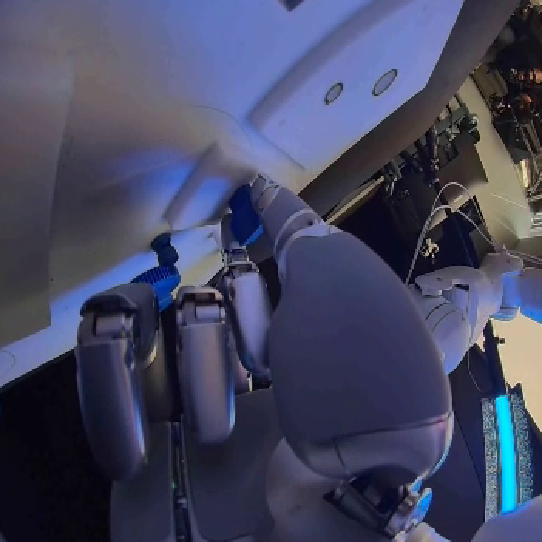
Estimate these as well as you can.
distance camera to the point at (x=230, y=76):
0.064 meters
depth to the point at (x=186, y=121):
0.069 meters
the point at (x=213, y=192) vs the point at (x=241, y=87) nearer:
the point at (x=241, y=87)
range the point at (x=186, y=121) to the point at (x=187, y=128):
0.004 meters
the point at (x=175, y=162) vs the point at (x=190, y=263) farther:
the point at (x=190, y=263)
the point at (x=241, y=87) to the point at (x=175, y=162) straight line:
0.039 meters
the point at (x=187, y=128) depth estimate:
0.072 meters
